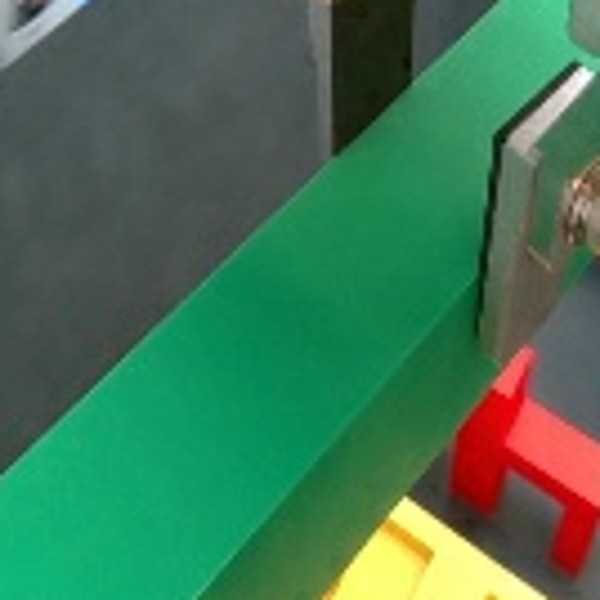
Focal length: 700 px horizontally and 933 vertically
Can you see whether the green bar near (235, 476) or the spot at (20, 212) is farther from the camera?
the spot at (20, 212)
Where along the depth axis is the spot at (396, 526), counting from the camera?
38.9 cm
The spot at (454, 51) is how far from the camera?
17.5 cm
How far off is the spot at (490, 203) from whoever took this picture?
13.2 cm
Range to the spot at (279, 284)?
14.6 cm
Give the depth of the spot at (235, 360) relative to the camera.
13.9 cm
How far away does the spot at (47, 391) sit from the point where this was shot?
43.2 cm
